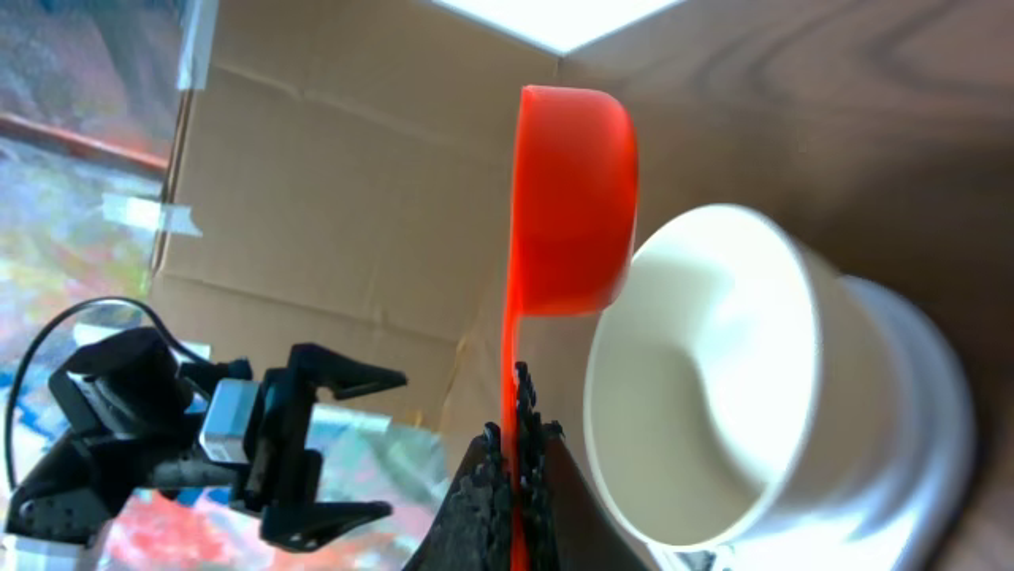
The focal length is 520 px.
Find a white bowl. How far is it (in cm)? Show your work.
Location: (740, 387)
Opposite edges: (585, 404), (880, 338)
Size in the image = √((880 − 585)² + (404 − 338)²) = 302 px
Real size ≈ 16.3 cm
Depth = focal length × real size / size in the image = 520 × 16.3 / 302 = 28.1 cm
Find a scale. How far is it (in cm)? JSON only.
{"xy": [881, 533], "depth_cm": 22.0}
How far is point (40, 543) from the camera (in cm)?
36.0
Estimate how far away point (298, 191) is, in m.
0.94
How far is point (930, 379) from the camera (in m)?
0.22
